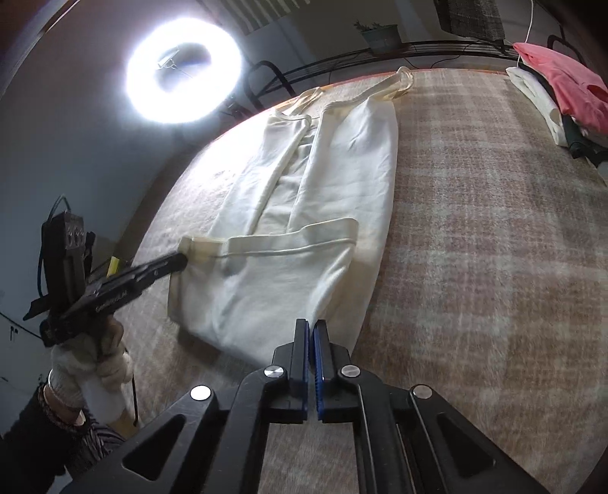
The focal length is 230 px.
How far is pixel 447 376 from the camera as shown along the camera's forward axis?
9.7 cm

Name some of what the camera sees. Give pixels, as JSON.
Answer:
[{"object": "ring light", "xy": [184, 68]}]

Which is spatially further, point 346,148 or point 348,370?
point 346,148

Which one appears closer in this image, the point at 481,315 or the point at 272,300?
the point at 481,315

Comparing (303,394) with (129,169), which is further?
(129,169)

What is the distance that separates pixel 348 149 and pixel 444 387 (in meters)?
0.213

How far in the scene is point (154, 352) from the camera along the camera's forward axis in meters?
0.220

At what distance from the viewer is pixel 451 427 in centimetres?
4.6

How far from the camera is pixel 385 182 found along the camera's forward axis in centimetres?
16.8

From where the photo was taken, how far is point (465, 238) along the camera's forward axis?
125 millimetres

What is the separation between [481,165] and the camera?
0.138 meters

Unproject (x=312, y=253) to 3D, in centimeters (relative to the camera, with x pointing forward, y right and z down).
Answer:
(15.6, 0.4, -0.8)

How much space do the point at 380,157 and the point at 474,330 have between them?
0.511 ft

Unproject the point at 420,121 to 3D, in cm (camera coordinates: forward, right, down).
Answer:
(19.4, 12.2, -15.4)

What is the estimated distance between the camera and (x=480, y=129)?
0.152 meters

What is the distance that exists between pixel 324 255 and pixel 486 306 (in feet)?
0.351

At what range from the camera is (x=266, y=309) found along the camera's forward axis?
15.8 centimetres
